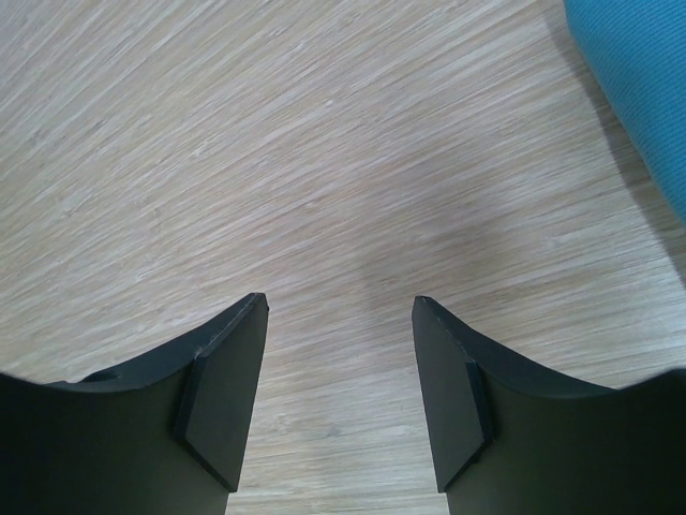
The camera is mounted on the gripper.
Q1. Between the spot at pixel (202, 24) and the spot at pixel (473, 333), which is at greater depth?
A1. the spot at pixel (202, 24)

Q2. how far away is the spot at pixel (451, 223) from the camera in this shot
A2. 20.0 cm

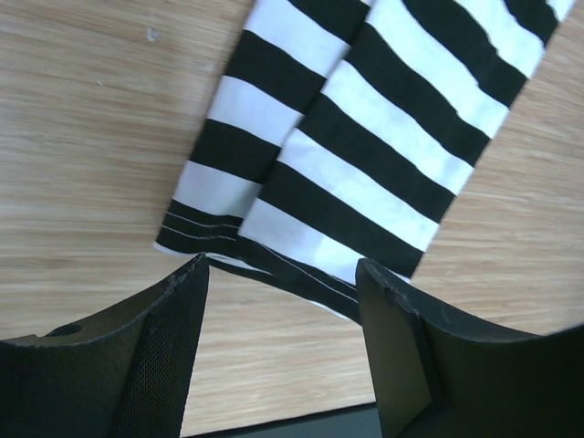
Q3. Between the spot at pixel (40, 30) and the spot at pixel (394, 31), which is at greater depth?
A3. the spot at pixel (394, 31)

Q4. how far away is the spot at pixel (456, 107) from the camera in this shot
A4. 20.2 cm

